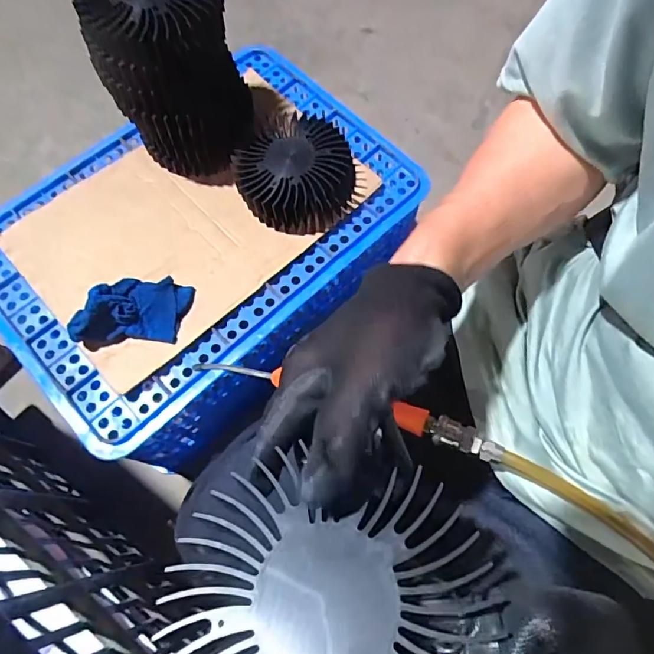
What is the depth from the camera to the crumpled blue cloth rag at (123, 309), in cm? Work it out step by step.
Edge pixels: (71, 318), (191, 307)
Physical size across the view ≈ 15.1 cm
Size in pixels = √((191 - 71)² + (318 - 307)²) = 121 px
Focal length ≈ 460 px
Distance from the camera = focal length × physical size / size in pixels = 460 × 15.1 / 121 = 57.4 cm
